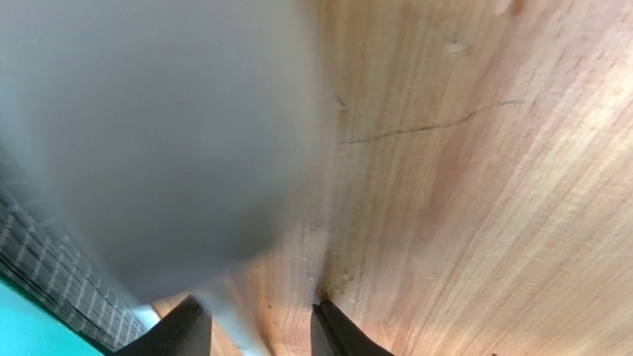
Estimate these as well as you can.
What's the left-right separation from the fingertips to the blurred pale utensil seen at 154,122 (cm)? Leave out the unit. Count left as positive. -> 1.8
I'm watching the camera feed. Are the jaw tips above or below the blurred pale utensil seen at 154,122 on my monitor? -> below
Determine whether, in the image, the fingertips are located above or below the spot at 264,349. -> above
